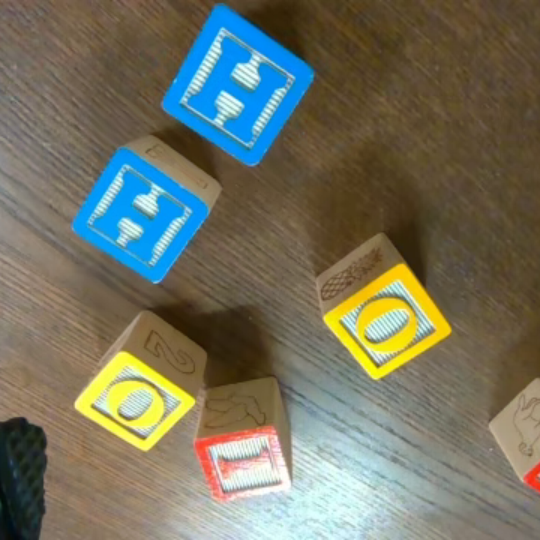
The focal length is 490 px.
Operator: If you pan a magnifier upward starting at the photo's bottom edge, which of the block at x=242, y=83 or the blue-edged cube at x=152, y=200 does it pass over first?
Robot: The blue-edged cube.
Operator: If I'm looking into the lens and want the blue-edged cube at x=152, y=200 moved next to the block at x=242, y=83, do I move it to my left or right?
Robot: Left.
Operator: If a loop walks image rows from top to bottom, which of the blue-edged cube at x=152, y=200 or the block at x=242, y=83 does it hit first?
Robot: The block.
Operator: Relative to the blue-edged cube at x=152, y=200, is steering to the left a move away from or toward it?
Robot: Toward.
